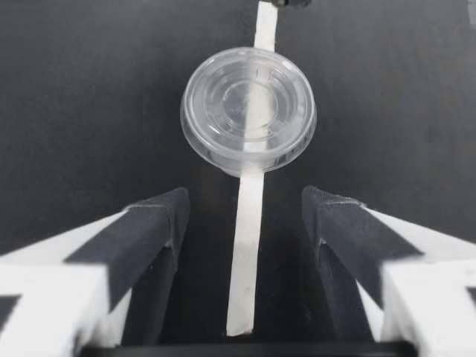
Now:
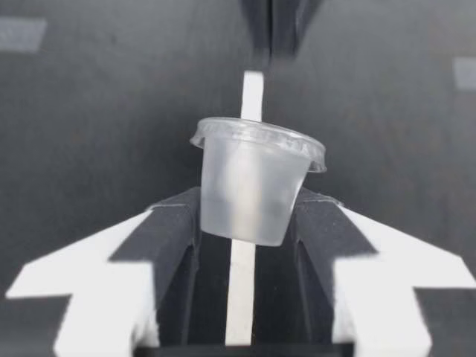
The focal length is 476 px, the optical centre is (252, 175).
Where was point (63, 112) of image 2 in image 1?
[75, 28]
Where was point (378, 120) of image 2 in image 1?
[392, 53]
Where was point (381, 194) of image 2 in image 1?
[391, 124]
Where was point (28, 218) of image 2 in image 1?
[40, 130]
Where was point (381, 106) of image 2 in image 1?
[395, 39]
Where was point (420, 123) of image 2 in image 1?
[433, 58]
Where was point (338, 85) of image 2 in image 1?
[353, 16]
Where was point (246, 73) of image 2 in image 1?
[260, 2]
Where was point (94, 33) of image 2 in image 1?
out of view
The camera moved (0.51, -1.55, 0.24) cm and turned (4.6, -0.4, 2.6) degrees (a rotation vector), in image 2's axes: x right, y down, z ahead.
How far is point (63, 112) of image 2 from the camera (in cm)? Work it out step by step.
Same point in image 1: (75, 28)
Lens distortion: small
Corrected for the turn = (75, 28) rotated by (-4.6, 0.4, -2.6) degrees = (77, 77)
Shift in y = 77 - 112 = -35 px
Pixels from centre = 77 - 175 = -98 px
Depth = (focal length * move down - pixels from centre * move ahead) / shift = (476 * (-1.55) - (-98) * 0.24) / (-35) = (-737.8 - (-23.52)) / (-35) = -714.28 / (-35) = 20.4 cm
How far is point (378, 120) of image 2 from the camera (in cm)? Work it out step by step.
Same point in image 1: (392, 53)
Lens distortion: small
Corrected for the turn = (392, 53) rotated by (-4.6, 0.4, -2.6) degrees = (388, 87)
Shift in y = 87 - 120 = -33 px
Pixels from centre = 87 - 175 = -88 px
Depth = (focal length * move down - pixels from centre * move ahead) / shift = (476 * (-1.55) - (-88) * 0.24) / (-33) = (-737.8 - (-21.12)) / (-33) = -716.68 / (-33) = 21.7 cm
